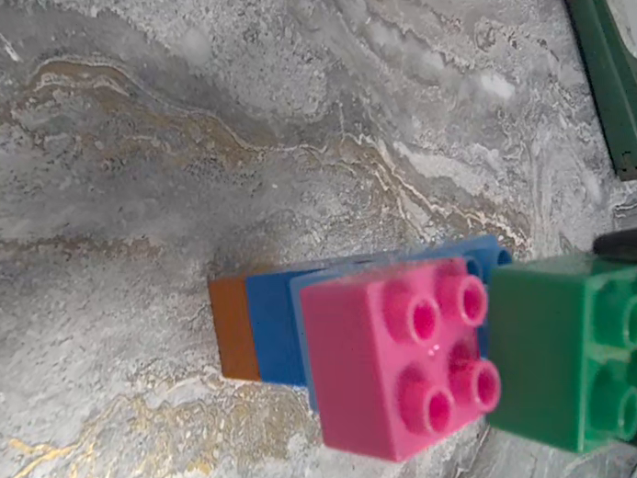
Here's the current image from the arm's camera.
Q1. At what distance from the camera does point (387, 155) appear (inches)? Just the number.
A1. 10.9

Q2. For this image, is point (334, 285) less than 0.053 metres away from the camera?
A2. Nope.

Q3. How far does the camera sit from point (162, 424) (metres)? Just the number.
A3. 0.184

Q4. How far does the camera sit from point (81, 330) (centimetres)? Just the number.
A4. 16.9

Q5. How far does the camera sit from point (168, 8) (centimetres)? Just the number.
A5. 20.2

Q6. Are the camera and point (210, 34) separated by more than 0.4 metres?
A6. Nope.

